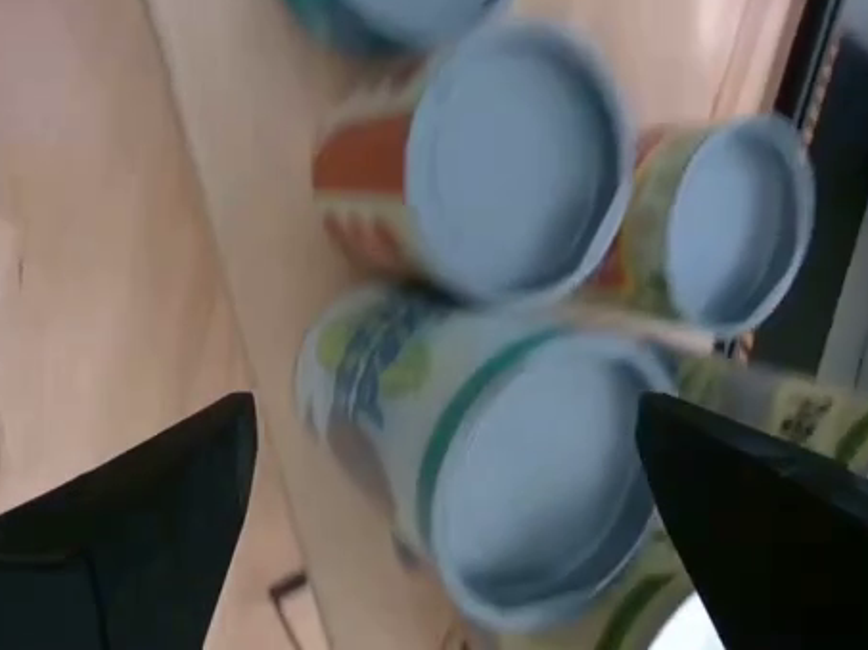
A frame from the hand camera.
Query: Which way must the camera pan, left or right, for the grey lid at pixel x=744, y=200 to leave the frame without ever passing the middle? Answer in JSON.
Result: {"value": "left"}
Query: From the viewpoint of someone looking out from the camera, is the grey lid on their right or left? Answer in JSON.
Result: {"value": "right"}
